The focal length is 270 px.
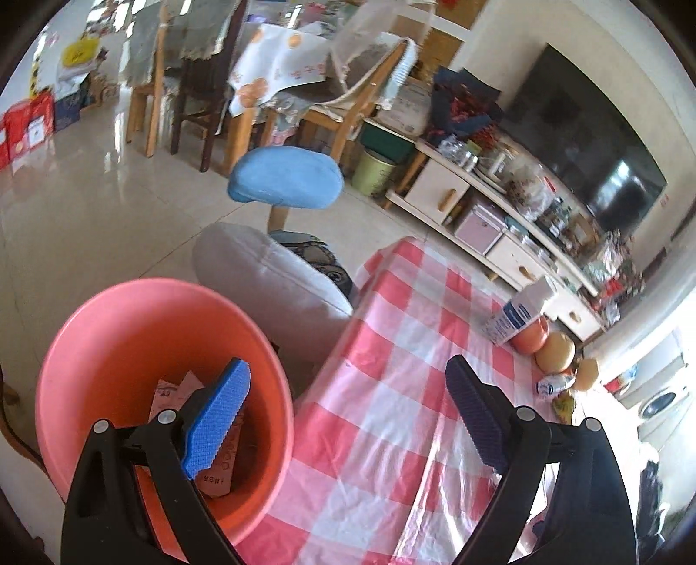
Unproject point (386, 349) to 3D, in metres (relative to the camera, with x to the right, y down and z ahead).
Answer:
(0.042, 0.071, 0.298)

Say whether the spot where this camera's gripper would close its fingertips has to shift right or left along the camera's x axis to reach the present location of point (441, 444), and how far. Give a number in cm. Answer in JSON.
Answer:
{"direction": "right", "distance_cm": 9.9}

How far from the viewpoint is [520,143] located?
113.2 cm

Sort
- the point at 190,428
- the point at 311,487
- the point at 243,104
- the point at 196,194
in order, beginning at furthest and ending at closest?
the point at 196,194 → the point at 243,104 → the point at 311,487 → the point at 190,428

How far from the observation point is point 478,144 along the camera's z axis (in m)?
1.194

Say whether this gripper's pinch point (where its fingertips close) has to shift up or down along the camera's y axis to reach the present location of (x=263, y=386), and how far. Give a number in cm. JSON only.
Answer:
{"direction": "down", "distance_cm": 4.4}

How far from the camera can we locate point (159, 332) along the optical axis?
0.693ft

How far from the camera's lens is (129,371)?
193 millimetres

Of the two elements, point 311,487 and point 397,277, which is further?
point 397,277

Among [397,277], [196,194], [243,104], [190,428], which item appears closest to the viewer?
[190,428]

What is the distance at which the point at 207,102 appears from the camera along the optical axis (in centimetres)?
87.7

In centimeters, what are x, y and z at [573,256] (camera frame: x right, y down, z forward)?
(139.3, -19.1, 123.2)

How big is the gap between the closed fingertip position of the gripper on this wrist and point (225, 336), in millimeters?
131

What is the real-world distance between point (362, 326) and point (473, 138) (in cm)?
141.0

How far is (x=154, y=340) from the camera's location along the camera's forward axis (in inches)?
8.35

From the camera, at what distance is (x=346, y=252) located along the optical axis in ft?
3.700

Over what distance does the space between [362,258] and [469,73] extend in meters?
1.244

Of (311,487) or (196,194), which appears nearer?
(311,487)

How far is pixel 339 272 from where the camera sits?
62.5 cm

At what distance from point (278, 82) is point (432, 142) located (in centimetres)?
80.0

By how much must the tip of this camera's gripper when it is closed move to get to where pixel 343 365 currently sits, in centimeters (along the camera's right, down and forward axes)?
(-0.6, 4.3, 13.0)

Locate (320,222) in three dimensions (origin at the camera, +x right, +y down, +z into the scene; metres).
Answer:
(-0.132, -0.295, 1.187)

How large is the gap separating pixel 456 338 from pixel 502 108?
4.823 ft

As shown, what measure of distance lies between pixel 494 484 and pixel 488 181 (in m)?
1.355

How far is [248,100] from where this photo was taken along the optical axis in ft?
2.779

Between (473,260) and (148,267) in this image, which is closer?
(148,267)

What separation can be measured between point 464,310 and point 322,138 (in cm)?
163.7
